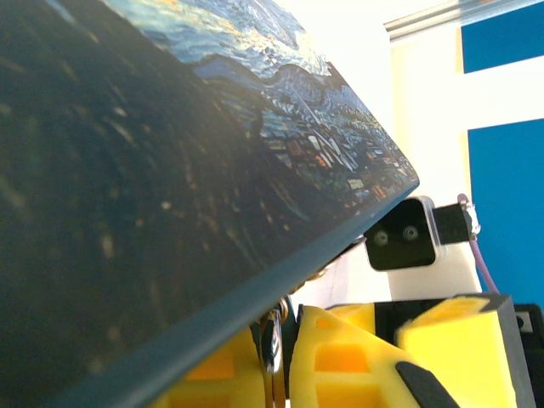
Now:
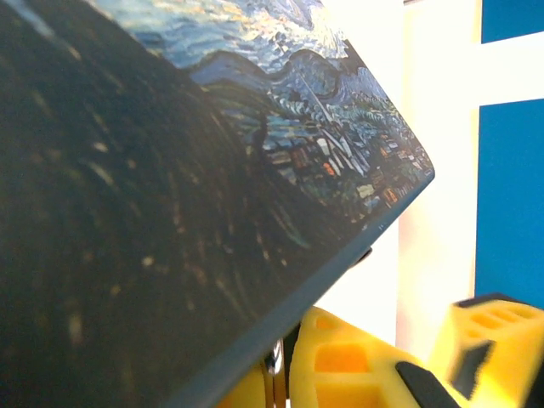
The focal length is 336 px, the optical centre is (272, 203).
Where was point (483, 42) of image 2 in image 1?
[465, 72]
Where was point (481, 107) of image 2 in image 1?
[469, 131]
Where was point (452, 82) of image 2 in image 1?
[441, 109]
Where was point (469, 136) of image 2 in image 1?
[460, 158]
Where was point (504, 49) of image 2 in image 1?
[486, 78]
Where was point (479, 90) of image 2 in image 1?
[466, 116]
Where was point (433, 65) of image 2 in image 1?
[421, 95]
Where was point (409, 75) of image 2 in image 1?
[400, 104]
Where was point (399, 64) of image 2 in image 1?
[390, 94]
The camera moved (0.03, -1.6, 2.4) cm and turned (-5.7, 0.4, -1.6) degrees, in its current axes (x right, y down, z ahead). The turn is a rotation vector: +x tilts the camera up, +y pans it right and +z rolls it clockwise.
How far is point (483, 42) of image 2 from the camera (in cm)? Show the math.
In image 1: (465, 72)
Lens distortion: small
Without the rotation = (465, 72) rotated by (5.7, -0.4, 1.6) degrees = (475, 38)
Shift in x = 475 − 483 = -8 px, too small to triangulate
Estimated depth ≈ 59.5 cm
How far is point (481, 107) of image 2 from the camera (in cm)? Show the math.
In image 1: (469, 131)
Lens distortion: small
Without the rotation = (469, 131) rotated by (5.7, -0.4, 1.6) degrees = (473, 101)
Shift in x = 473 − 481 = -8 px, too small to triangulate
Estimated depth ≈ 59.4 cm
